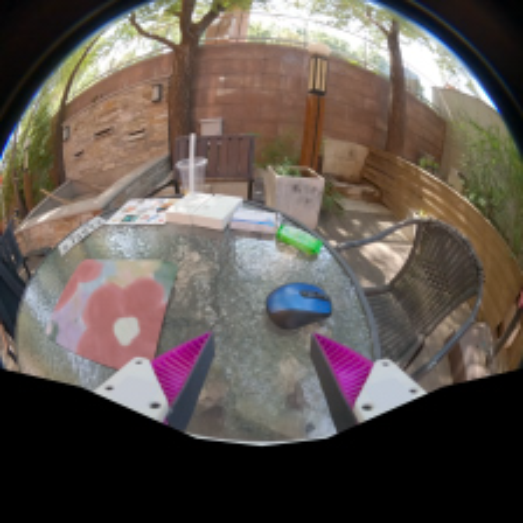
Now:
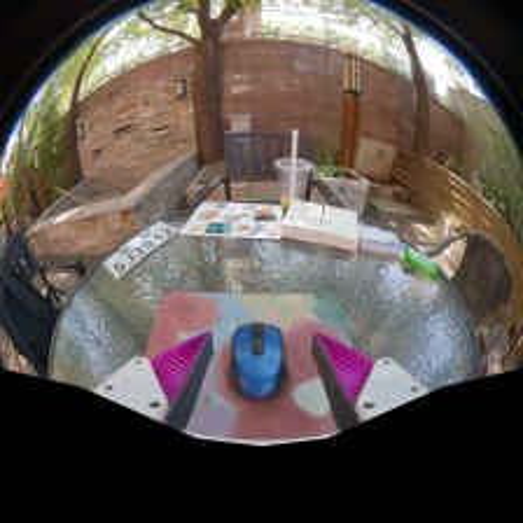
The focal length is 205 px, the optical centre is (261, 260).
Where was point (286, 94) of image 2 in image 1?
[256, 97]
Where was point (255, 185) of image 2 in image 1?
[218, 186]
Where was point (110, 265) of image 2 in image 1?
[61, 247]
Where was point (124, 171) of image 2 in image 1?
[103, 173]
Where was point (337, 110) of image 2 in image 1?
[307, 112]
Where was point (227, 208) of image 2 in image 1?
[144, 203]
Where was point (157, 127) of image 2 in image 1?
[133, 131]
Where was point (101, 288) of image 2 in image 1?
[53, 261]
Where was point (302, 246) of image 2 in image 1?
[178, 227]
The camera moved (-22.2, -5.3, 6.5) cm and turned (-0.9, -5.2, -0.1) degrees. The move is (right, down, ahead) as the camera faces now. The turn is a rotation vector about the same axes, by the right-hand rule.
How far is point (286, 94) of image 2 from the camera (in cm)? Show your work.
Match in image 1: (256, 97)
Lens distortion: too large to triangulate
Estimated depth ~ 227.0 cm
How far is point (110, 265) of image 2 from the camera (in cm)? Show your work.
Match in image 1: (61, 247)
Lens distortion: too large to triangulate
Estimated depth ~ 32.5 cm
